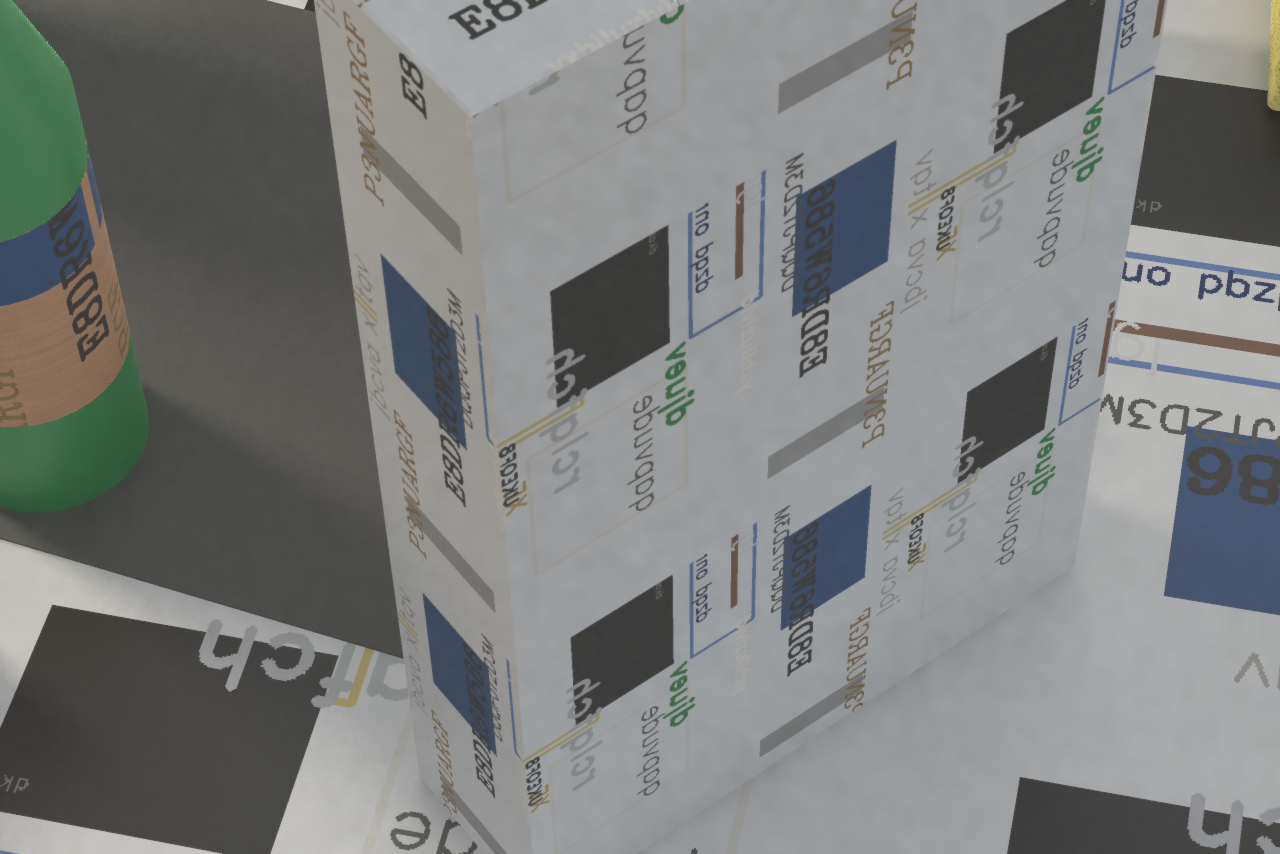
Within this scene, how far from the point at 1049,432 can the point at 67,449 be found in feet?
0.92

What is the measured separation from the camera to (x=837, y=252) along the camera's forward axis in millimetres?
666

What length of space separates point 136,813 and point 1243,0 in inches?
18.22

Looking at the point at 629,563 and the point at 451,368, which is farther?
the point at 629,563

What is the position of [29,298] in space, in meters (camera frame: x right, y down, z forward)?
(-0.165, -0.035, 0.805)

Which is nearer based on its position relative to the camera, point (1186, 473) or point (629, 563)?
point (629, 563)

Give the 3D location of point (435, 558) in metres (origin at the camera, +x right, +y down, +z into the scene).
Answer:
(-0.048, 0.031, 0.706)

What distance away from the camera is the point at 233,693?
834mm

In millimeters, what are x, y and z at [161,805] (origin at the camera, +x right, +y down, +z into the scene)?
(-130, 103, 812)

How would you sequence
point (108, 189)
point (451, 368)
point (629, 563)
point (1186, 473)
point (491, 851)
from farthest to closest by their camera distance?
point (108, 189) → point (1186, 473) → point (491, 851) → point (629, 563) → point (451, 368)

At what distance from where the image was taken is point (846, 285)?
67.8 centimetres

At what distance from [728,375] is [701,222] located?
0.184 feet

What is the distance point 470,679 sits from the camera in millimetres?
731

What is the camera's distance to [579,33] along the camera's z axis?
567 millimetres

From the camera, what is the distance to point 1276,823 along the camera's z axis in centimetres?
80.2

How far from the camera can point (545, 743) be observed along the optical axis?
0.73m

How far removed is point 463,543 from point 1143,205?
0.34 meters

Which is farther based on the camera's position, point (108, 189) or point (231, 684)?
point (108, 189)

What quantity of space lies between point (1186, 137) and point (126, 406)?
351 mm

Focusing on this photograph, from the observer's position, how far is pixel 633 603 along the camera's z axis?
0.71m

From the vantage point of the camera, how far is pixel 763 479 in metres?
0.71

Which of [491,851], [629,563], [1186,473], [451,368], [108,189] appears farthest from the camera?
[108,189]

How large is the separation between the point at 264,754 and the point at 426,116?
11.68 inches
